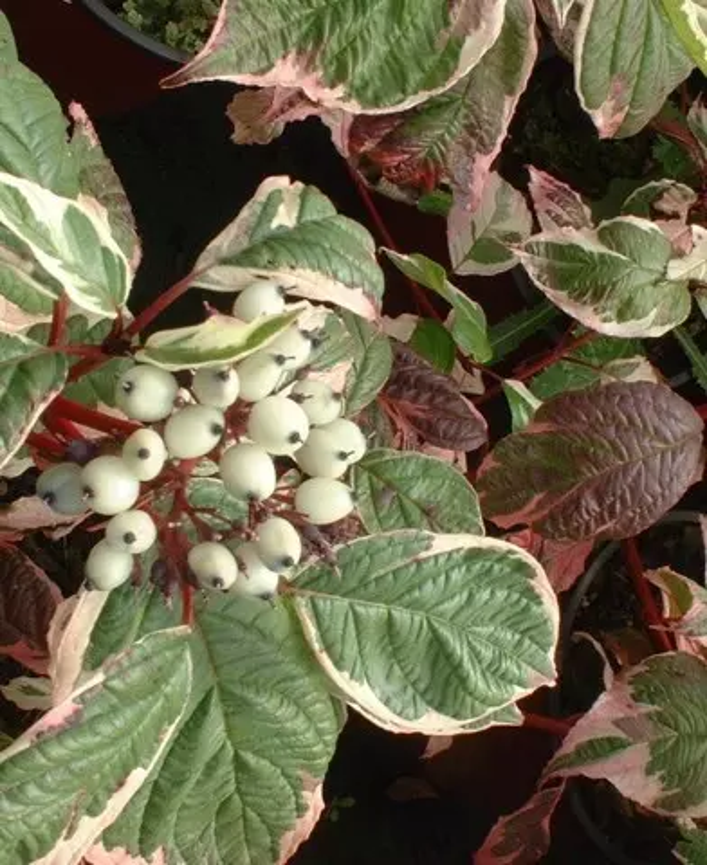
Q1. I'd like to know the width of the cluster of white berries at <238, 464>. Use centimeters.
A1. 4.0

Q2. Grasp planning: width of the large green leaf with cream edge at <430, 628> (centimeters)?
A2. 2.9

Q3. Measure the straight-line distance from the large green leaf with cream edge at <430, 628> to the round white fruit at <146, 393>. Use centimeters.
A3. 6.4

